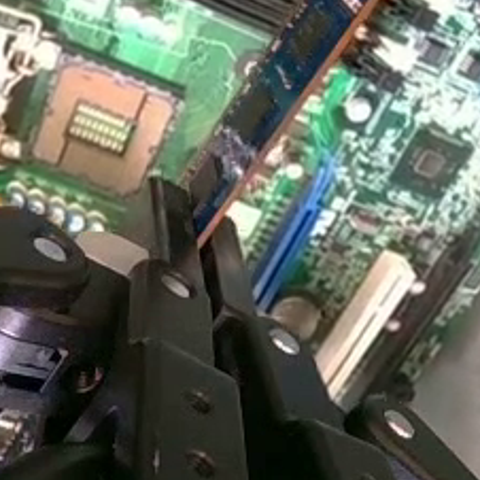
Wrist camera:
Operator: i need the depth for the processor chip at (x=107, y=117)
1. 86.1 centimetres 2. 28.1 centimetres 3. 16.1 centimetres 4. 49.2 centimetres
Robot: 2
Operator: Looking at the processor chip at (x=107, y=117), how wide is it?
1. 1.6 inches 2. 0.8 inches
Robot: 1
